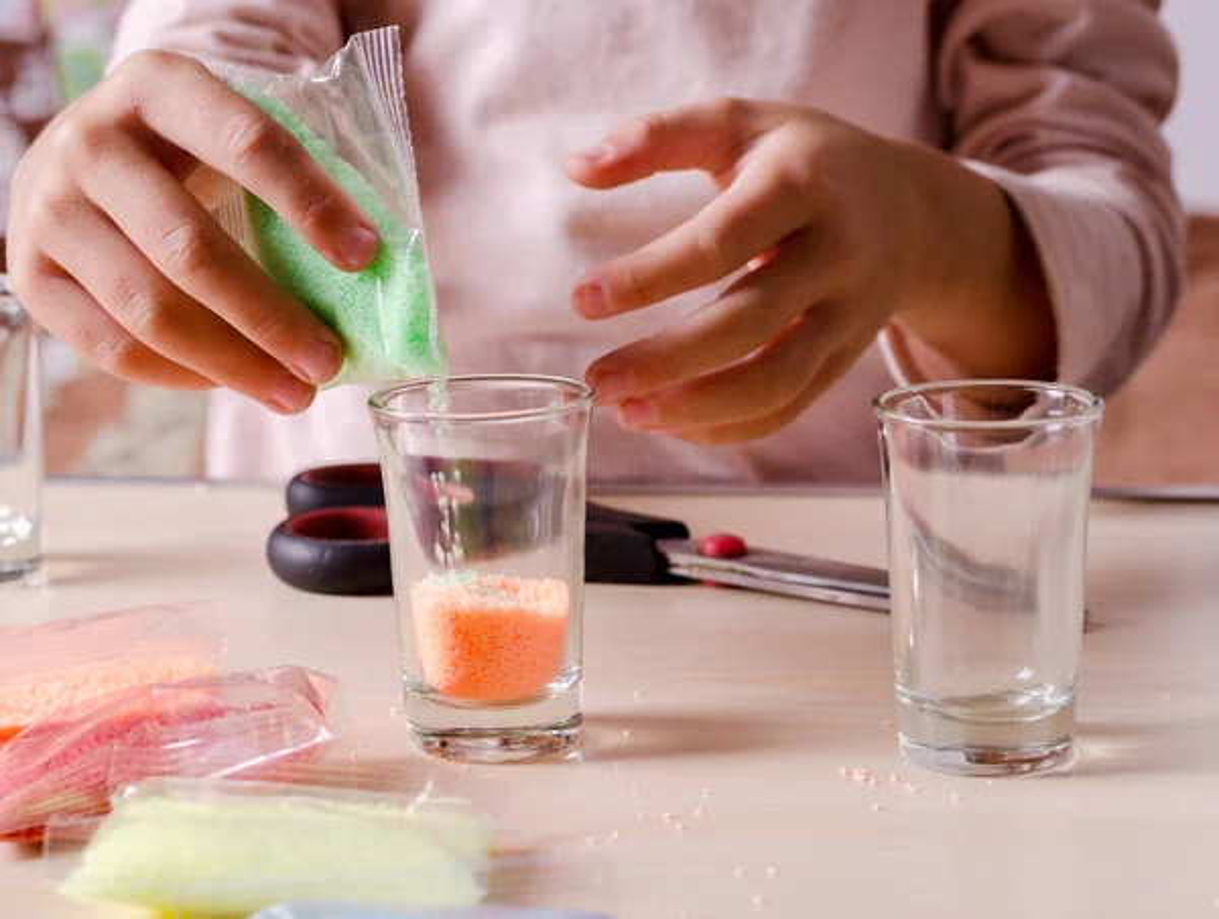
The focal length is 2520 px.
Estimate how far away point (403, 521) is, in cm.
45.3
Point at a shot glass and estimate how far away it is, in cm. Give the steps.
Pixel: (986, 568)
Opposite edges: (986, 771), (990, 381)
Size in the image = √((990 − 986)² + (771 − 381)²) = 390 px
True size ≈ 6.7 cm
Depth = focal length × true size ÷ size in the image = 2520 × 6.7 ÷ 390 = 43.3 cm
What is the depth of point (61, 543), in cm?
59.2
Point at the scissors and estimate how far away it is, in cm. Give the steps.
Pixel: (614, 541)
Opposite edges: (285, 523), (882, 572)
Size in the image = √((882 − 285)² + (572 − 523)²) = 599 px
True size ≈ 13.0 cm
Depth = focal length × true size ÷ size in the image = 2520 × 13.0 ÷ 599 = 54.7 cm
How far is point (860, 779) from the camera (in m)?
0.436
